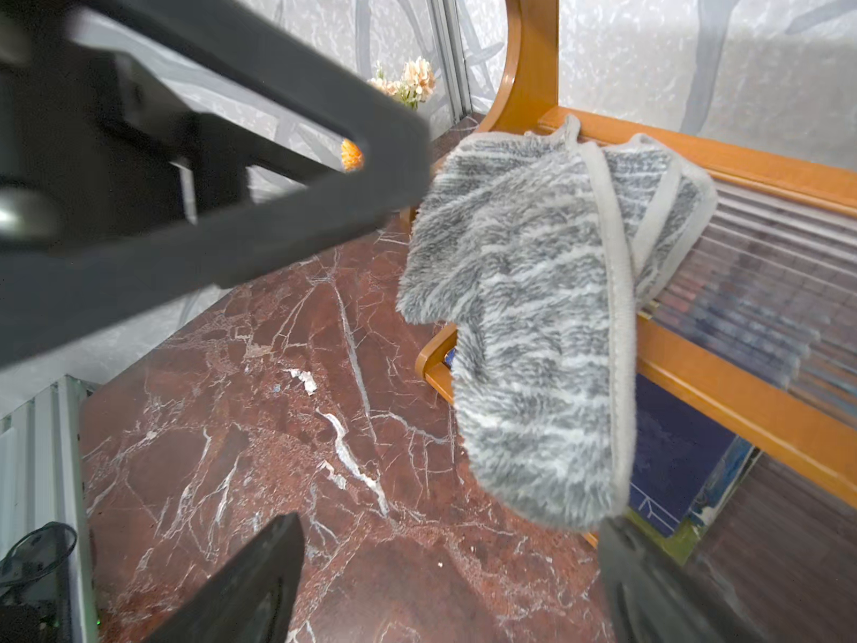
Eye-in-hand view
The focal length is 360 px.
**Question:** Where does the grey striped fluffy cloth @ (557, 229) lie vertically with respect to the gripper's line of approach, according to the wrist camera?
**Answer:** up: 5.6 centimeters

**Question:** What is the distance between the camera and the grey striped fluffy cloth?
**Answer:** 13.9 centimeters

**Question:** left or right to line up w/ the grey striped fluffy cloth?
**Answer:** right

